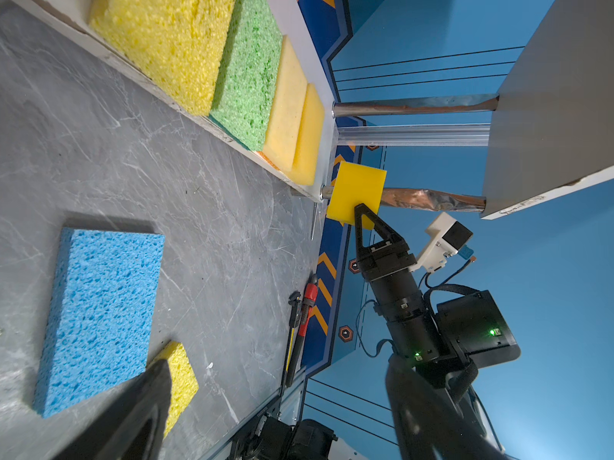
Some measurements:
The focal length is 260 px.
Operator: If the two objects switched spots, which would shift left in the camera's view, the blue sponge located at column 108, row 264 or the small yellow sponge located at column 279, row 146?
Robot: the small yellow sponge
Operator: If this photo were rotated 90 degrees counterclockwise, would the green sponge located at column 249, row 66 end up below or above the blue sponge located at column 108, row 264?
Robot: above
